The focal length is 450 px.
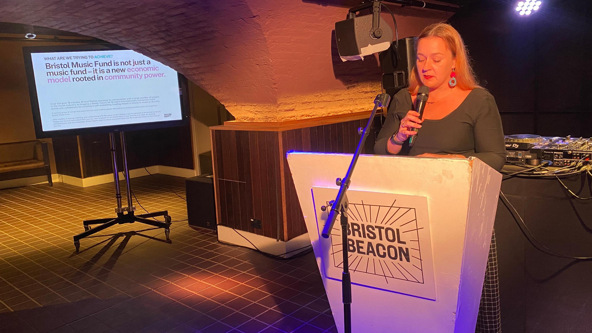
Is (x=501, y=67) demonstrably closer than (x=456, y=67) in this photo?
No

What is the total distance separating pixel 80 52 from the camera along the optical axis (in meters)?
4.30

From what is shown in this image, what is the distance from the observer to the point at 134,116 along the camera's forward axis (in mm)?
4599

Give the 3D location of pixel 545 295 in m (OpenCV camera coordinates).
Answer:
(1.16, 0.60, 2.10)

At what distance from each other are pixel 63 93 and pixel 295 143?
2254 mm

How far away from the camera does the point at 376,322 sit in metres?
1.48

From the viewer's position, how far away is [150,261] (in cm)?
401

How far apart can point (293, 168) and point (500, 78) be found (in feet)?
14.8

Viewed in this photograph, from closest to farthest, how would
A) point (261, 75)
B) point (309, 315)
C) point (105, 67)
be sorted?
point (309, 315)
point (261, 75)
point (105, 67)

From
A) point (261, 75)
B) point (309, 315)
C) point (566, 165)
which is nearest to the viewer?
point (566, 165)

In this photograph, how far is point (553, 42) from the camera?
474 cm

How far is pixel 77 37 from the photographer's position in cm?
757

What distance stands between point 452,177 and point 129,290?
295 cm

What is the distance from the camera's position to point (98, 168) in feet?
25.6

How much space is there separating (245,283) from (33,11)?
2.56 m

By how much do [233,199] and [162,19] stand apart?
1.73 metres

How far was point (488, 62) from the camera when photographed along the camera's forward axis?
524cm

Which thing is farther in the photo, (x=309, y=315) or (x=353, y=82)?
(x=353, y=82)

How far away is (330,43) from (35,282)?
10.2 ft

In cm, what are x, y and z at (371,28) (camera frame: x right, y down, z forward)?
(57, -105, 346)

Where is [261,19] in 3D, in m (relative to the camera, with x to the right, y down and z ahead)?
(-0.24, -1.03, 3.20)

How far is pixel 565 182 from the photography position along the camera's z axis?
79.3 inches

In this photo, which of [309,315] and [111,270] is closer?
[309,315]
